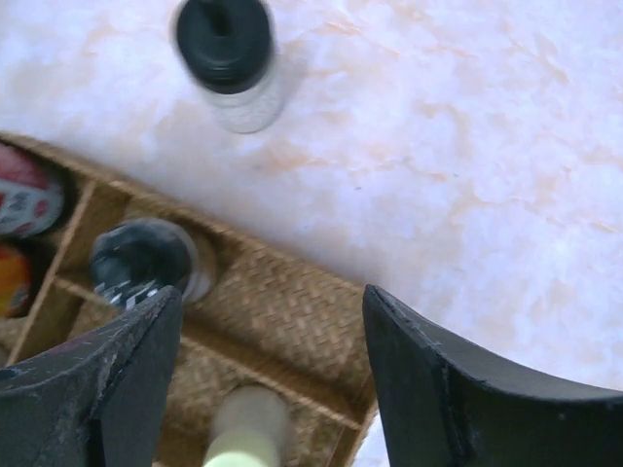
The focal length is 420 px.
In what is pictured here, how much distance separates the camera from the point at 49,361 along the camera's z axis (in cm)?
7.9

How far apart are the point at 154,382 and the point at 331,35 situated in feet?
1.12

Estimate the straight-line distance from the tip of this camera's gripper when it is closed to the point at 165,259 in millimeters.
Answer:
115

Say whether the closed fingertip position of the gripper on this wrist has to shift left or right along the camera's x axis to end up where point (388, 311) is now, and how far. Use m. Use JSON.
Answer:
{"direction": "right", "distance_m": 0.035}

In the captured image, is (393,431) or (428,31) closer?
(393,431)

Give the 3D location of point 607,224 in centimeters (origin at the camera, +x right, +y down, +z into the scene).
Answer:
(24.7, -0.8, 36.5)

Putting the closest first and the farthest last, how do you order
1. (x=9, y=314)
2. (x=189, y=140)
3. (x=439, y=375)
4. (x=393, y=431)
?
(x=439, y=375) → (x=393, y=431) → (x=9, y=314) → (x=189, y=140)

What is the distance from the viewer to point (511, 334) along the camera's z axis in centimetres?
35.7

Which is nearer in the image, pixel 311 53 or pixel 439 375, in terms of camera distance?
pixel 439 375

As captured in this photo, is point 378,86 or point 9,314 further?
point 378,86

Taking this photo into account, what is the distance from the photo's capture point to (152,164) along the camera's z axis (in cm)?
35.7

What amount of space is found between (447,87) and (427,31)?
52 millimetres

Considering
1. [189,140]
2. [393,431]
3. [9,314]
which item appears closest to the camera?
[393,431]

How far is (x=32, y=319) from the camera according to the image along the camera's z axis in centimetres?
28.6

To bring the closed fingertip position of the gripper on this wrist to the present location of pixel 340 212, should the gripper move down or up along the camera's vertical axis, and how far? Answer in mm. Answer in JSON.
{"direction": "up", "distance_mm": 39}

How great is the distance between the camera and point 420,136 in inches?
14.38

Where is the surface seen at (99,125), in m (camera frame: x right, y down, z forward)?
(-0.187, -0.095, 0.357)

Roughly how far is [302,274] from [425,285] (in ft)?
0.34

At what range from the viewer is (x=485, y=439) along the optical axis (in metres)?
0.06

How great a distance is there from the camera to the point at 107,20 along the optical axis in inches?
14.30

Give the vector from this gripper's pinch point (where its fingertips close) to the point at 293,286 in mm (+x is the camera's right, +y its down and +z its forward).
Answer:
(-2, 23, 204)

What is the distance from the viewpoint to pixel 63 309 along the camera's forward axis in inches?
12.61

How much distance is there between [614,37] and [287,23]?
0.28 m

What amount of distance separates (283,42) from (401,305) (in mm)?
310

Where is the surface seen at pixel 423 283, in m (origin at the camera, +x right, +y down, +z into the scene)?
(0.093, 0.042, 0.358)

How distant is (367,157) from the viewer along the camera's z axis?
36.3 centimetres

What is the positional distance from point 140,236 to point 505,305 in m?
0.29
